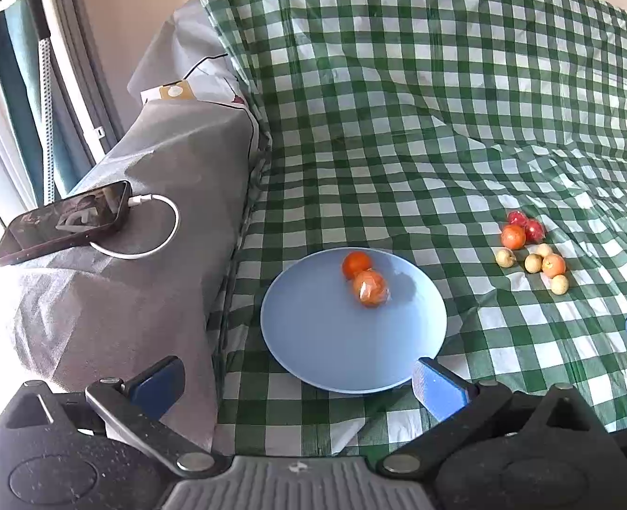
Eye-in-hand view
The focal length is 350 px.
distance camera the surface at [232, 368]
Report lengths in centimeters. Around 33.4 centimeters.
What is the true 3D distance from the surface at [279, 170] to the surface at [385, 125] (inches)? That's roughly 8.8 inches.
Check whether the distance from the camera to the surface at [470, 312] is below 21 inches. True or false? true
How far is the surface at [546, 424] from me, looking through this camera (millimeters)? Looks like 64 millimeters.
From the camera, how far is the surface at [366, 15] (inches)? It's about 22.1 inches away.
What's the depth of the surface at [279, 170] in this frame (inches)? It's 25.0 inches away.
